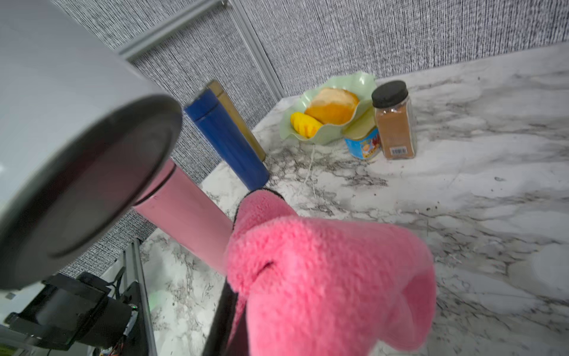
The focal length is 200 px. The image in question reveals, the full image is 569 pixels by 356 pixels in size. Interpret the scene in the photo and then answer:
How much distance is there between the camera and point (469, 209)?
0.224 meters

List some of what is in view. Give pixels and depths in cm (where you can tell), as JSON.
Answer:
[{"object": "pink cloth", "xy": [323, 277]}, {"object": "small can", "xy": [363, 143], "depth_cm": 33.3}, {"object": "pink thermos", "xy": [184, 212], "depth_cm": 22.7}]

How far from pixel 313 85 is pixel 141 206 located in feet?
2.253

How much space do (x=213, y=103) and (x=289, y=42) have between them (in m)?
0.475

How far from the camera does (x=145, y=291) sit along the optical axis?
43.1cm

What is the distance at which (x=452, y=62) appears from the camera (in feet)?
1.411

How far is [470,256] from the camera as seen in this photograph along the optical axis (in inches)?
7.74

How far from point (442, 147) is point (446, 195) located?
0.273 feet

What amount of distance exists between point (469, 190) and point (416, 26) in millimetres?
381

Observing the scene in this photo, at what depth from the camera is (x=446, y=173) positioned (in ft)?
0.867

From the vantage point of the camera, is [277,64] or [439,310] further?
[277,64]

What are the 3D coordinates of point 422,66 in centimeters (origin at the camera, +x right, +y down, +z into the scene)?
(34.6, -23.7, 47.2)

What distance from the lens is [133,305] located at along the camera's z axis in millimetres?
398

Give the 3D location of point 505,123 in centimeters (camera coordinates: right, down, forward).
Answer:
(30.8, -6.2, 26.7)

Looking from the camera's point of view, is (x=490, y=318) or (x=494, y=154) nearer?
(x=490, y=318)

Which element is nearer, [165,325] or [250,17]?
[165,325]

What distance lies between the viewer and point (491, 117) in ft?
0.929

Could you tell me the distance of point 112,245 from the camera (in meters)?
0.594
